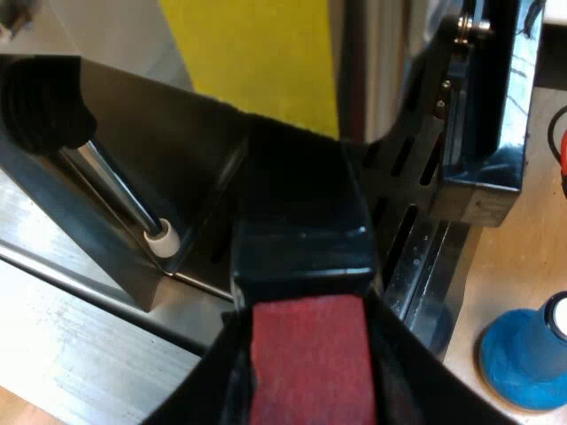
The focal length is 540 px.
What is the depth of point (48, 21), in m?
0.092
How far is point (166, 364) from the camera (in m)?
0.241
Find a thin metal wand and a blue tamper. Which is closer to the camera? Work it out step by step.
Thin metal wand: at (120, 195), depth ≈ 19.7 cm
Blue tamper: at (523, 359), depth ≈ 25.2 cm
Compare the depths: 19.7 < 25.2
Closer to the camera: thin metal wand
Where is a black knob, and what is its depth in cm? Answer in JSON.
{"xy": [40, 106], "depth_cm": 14.7}
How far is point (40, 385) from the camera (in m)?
0.241
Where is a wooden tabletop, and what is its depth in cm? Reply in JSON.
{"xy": [523, 248], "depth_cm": 30.8}
